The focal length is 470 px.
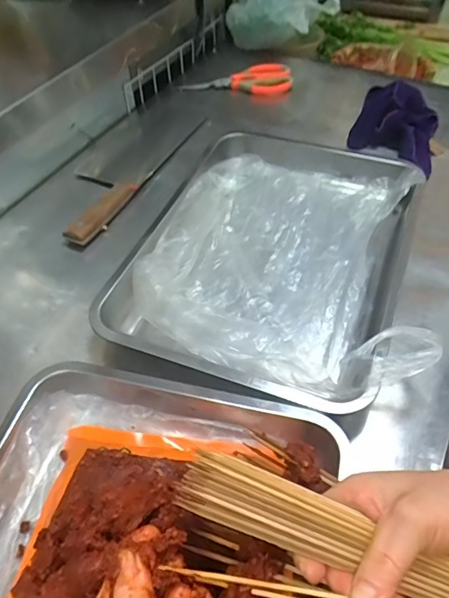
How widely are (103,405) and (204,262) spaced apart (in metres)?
0.209

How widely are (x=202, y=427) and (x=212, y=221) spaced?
0.949ft

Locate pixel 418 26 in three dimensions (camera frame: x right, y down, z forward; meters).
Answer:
(0.525, -0.739, 1.278)

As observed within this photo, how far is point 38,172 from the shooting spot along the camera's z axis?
69.4cm

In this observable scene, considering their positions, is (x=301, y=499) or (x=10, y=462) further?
(x=10, y=462)

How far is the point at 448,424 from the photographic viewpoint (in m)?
0.443

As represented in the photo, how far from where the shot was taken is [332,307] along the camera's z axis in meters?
0.490

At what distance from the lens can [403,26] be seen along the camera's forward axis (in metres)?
1.282

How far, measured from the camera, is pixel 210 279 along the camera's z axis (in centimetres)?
55.1

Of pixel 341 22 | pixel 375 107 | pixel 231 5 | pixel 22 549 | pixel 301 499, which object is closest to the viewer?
pixel 301 499

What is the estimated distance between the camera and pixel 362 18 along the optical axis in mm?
1336

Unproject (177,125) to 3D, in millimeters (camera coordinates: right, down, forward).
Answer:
(-89, -326, 889)

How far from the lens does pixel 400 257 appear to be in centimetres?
57.4

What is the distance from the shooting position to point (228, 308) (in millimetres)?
530

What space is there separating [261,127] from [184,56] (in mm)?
272

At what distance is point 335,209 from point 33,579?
1.692 ft

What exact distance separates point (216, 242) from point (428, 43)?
0.934m

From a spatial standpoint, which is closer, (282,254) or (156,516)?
(156,516)

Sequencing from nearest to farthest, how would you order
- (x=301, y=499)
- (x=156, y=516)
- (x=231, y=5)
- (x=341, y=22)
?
(x=301, y=499), (x=156, y=516), (x=231, y=5), (x=341, y=22)

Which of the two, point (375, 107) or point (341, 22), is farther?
point (341, 22)

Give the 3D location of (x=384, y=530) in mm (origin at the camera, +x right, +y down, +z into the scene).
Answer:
(88, 127, 259)

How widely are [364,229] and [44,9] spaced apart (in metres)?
0.717

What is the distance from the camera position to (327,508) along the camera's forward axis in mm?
285
